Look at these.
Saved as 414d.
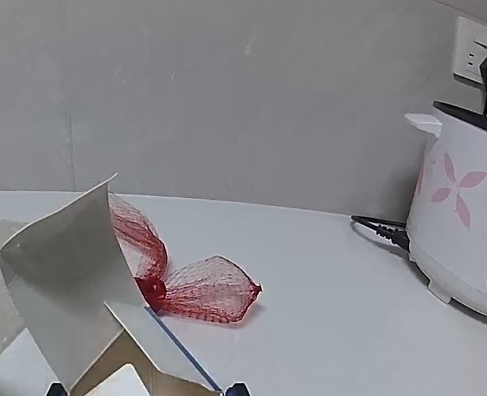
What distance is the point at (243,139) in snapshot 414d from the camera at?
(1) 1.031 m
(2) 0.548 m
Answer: 2
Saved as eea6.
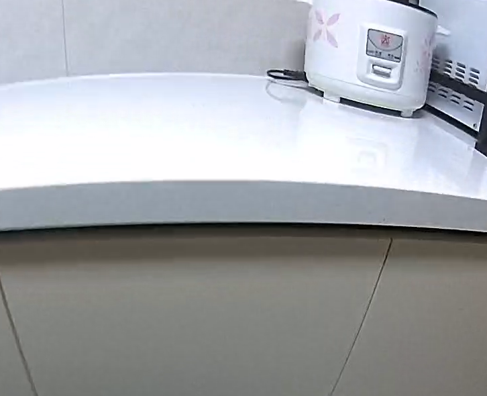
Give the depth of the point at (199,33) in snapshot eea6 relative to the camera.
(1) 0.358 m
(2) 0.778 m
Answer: 2
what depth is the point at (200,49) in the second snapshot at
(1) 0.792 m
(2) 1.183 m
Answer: 1
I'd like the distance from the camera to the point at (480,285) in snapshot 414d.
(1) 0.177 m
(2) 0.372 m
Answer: 2
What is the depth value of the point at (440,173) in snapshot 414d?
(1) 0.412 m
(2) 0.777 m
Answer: 1
